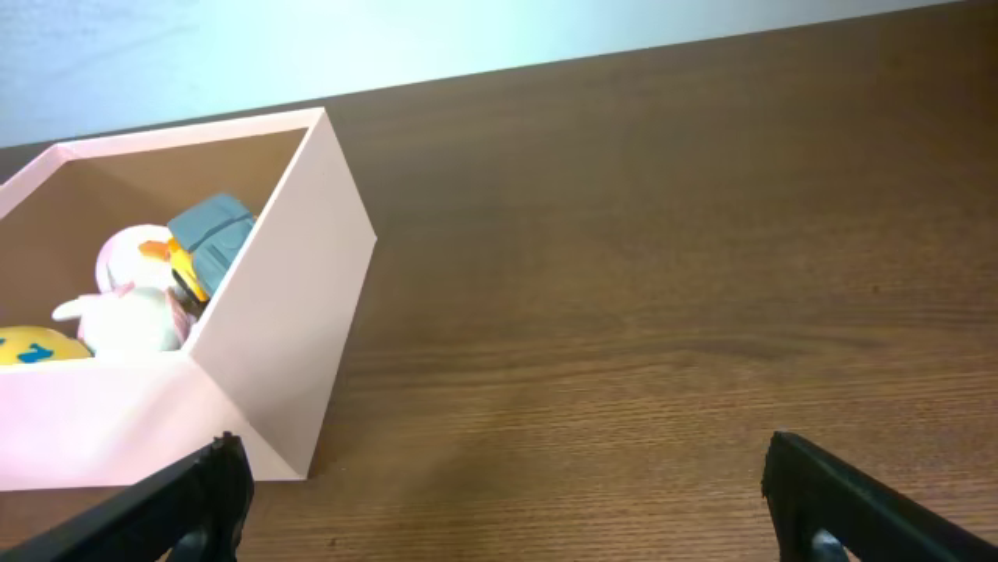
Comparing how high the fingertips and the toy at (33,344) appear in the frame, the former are lower.
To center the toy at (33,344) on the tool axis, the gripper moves 228 mm to the left and 61 mm down.
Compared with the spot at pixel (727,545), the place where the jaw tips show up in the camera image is higher.
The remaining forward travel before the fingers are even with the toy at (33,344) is 138 mm.
